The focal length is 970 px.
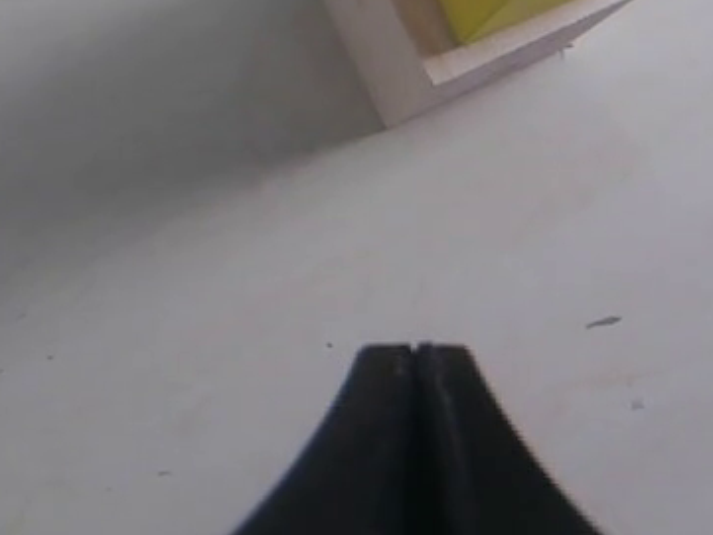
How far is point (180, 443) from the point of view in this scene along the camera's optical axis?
33.9cm

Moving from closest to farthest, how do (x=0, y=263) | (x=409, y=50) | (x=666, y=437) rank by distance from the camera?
(x=409, y=50), (x=0, y=263), (x=666, y=437)

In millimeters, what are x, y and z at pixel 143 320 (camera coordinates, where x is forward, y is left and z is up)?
(338, 72, -17)

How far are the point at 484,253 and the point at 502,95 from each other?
6.0 cm

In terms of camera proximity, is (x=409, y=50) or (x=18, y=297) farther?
(x=18, y=297)

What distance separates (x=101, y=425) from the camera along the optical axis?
33.5cm

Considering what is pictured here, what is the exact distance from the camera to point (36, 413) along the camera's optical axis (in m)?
0.333

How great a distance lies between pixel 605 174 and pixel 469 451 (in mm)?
290

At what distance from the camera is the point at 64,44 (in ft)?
1.107

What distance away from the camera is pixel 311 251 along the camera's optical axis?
0.347 m

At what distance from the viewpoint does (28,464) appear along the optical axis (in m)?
0.332

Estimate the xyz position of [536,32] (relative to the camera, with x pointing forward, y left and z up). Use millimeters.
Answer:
(280, -53, 69)

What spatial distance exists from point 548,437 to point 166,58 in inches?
7.58

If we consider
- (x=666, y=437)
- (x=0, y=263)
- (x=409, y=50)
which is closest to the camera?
(x=409, y=50)

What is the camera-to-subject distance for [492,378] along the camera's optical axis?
0.356m

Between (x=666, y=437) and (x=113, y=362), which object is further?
(x=666, y=437)

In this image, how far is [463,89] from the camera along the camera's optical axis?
0.329 meters

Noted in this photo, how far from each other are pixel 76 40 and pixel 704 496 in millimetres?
280

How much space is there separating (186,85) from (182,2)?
0.099ft

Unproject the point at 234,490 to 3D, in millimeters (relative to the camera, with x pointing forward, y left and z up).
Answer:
(341, 41, -74)

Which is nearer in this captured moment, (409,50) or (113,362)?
(409,50)

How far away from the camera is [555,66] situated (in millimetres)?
364

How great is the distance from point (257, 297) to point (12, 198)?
0.088 meters
